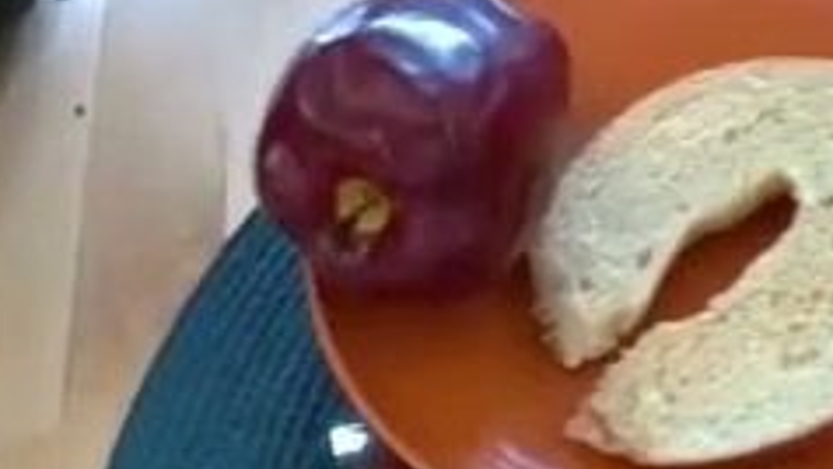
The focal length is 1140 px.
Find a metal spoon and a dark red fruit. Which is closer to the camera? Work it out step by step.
Metal spoon: pixel (351, 463), depth ≈ 27.5 cm
Dark red fruit: pixel (407, 134), depth ≈ 22.8 cm
Depths: 22.8 < 27.5
Answer: dark red fruit
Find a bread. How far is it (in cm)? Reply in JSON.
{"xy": [764, 264], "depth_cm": 24.7}
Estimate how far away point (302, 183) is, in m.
0.240
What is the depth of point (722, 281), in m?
0.260
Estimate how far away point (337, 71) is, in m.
0.234
